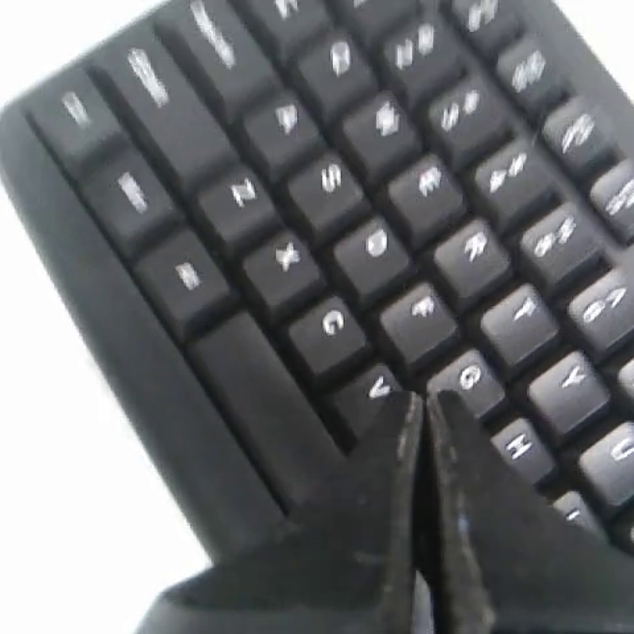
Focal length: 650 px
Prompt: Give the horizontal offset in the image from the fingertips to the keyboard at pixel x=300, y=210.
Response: 28 millimeters to the left

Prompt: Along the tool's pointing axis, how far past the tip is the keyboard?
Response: 51 millimeters

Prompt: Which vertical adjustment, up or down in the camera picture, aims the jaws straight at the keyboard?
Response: up

